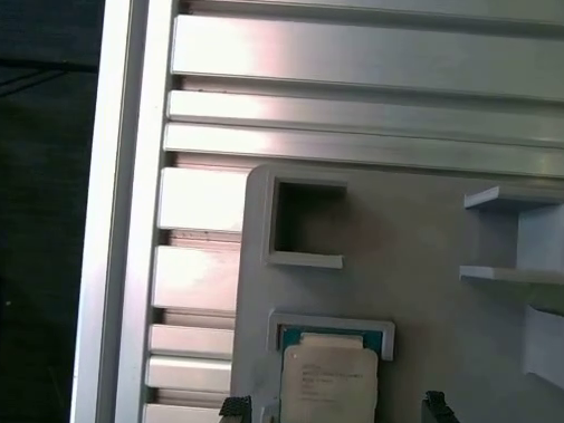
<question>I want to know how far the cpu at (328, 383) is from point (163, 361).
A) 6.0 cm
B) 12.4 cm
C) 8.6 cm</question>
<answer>C</answer>
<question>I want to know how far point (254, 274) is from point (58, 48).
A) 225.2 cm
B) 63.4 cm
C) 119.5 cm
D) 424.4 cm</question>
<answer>C</answer>
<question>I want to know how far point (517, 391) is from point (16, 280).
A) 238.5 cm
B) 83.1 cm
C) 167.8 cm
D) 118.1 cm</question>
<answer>D</answer>
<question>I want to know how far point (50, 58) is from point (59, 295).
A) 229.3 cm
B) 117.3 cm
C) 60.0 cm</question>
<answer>C</answer>
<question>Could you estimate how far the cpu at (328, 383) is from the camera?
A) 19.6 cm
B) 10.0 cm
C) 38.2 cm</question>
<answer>A</answer>
